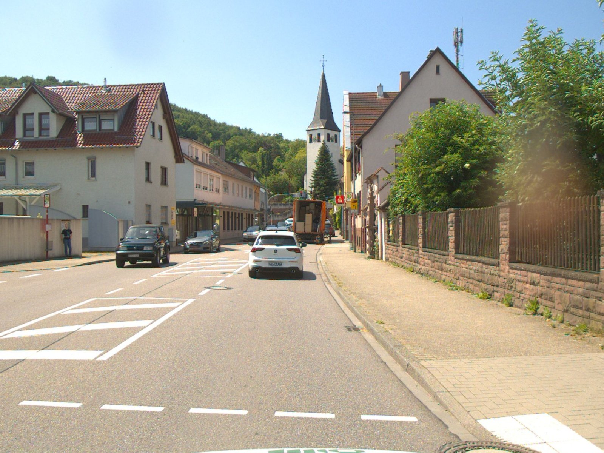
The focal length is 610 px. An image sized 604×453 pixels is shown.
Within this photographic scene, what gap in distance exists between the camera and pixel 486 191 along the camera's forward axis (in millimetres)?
18604

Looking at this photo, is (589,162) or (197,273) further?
(197,273)

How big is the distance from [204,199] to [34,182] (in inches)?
736

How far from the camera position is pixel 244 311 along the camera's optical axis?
37.5 feet

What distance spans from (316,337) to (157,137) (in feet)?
128

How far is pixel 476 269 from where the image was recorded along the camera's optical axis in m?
13.3

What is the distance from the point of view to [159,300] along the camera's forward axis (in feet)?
42.1

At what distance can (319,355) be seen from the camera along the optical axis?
24.9 ft

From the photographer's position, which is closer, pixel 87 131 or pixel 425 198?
pixel 425 198

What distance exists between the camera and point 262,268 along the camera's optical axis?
61.4ft

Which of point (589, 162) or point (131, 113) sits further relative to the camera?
point (131, 113)

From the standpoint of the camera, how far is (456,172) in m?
18.9

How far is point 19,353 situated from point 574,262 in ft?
25.5

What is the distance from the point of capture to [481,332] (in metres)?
8.68

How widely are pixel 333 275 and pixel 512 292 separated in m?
8.88

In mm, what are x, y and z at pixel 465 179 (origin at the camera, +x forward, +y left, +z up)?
(19409, -5156, 1421)

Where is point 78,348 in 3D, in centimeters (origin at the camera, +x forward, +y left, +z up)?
(767, 284, -147)

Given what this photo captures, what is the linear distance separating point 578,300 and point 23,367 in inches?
287

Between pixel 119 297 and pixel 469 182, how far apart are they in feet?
35.4

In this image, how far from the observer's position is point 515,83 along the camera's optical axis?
37.6 ft

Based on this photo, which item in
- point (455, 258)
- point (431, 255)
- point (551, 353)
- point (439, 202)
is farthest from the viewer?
point (439, 202)

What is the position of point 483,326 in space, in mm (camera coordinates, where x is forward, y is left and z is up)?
(9202, -2714, -1422)

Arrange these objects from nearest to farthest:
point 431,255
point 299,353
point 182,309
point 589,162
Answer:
point 299,353 < point 589,162 < point 182,309 < point 431,255
